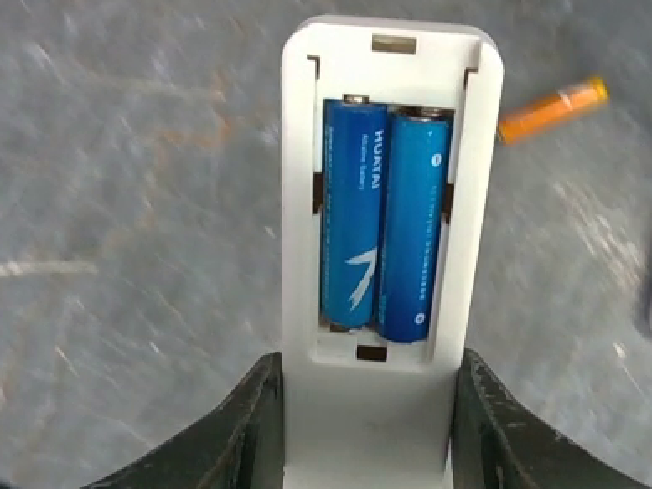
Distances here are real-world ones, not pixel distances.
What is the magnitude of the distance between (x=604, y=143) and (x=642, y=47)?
39mm

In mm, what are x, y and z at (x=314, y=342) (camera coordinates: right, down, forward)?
(-2, 19, 126)

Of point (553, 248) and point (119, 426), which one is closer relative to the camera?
point (553, 248)

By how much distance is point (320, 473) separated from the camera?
0.137m

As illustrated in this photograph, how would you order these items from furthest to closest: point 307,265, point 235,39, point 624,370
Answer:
point 235,39, point 624,370, point 307,265

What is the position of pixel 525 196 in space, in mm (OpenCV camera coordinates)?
(79, -19, 255)

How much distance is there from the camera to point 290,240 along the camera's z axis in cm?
11.8

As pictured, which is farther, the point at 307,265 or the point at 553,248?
the point at 553,248

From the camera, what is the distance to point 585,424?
25.3 cm

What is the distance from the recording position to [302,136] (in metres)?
0.111

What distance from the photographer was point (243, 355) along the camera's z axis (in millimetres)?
272

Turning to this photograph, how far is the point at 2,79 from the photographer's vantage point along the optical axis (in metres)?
0.285

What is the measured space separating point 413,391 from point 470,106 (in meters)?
0.055

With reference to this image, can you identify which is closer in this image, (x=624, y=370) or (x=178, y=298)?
(x=624, y=370)

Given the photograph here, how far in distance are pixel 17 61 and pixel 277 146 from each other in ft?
0.373

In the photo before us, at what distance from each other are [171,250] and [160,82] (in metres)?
0.068

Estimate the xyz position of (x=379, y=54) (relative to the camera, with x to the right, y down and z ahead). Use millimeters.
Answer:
(9, -30, 105)

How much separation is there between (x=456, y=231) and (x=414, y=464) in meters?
0.052

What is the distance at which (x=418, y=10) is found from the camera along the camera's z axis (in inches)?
10.26

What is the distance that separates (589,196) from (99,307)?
204 mm

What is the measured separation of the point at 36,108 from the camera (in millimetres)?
284

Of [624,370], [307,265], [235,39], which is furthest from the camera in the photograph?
[235,39]

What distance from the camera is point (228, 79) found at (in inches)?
10.70
